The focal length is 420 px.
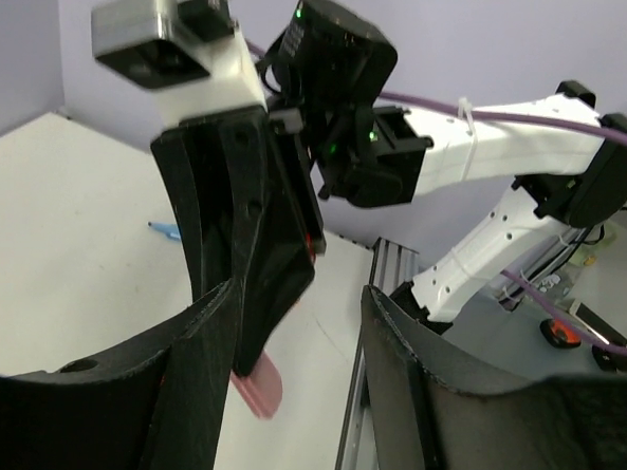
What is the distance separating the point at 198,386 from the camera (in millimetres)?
99

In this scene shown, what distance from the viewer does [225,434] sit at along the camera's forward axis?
493mm

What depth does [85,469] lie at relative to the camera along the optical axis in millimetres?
57

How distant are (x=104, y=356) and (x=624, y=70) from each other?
77.2 centimetres

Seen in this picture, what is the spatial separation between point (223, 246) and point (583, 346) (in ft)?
2.989

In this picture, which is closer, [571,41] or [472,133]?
[472,133]

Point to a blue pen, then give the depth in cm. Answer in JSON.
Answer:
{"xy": [166, 230], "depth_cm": 68.4}

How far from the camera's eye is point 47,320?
518 millimetres

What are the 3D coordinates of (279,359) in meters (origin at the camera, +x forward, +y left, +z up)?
(0.592, 0.048, -0.179)

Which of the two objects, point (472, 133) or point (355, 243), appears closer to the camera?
point (472, 133)

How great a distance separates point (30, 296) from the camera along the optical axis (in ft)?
1.748

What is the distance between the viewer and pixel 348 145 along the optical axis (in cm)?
30.3

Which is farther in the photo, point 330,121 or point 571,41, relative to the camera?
point 571,41

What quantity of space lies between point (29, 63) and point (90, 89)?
11.1 centimetres

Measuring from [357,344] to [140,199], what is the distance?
449 millimetres

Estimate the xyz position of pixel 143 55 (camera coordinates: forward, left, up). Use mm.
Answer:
(183, 75, 79)

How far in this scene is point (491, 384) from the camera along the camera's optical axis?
6.2 centimetres

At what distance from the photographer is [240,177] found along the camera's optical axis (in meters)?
0.203
